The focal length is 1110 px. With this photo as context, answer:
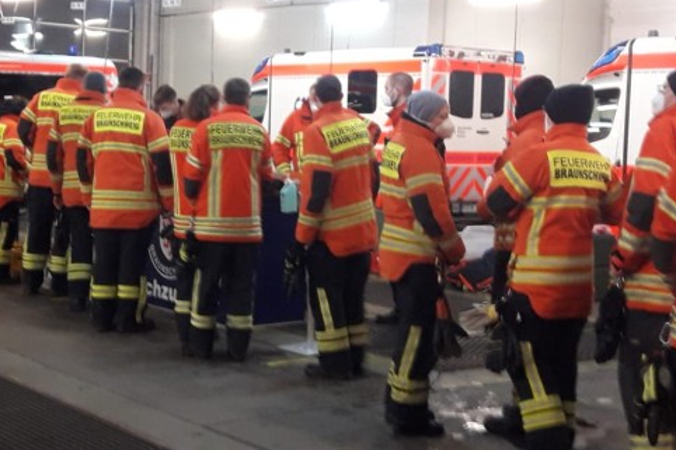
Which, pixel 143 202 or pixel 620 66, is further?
pixel 620 66

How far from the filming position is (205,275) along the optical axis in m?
7.07

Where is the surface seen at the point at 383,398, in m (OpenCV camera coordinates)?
(0.26, 0.97, 6.29)

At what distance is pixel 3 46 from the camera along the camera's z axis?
25.6m

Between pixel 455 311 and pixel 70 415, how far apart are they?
4160 mm

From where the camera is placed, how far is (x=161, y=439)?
555cm

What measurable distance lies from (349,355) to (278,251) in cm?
151

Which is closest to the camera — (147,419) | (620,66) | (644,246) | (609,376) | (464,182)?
(644,246)

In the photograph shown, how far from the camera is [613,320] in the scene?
4874mm

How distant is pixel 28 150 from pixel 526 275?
5814mm

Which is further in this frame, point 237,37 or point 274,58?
point 237,37

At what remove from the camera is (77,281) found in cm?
856

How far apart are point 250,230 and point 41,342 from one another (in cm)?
175

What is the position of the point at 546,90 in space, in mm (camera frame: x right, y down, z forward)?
(1053, -681, 5601)

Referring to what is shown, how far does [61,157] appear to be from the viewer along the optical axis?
28.6 feet

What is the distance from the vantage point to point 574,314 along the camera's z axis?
16.1 ft

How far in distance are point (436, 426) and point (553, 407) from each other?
3.01ft

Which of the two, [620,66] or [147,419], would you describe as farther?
[620,66]

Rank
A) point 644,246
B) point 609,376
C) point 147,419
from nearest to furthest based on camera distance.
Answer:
point 644,246 → point 147,419 → point 609,376

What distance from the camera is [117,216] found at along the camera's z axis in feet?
25.4

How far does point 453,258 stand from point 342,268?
1.16 metres

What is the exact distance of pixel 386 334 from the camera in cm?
835

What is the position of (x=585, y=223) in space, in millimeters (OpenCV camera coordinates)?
(1087, -7, 4887)
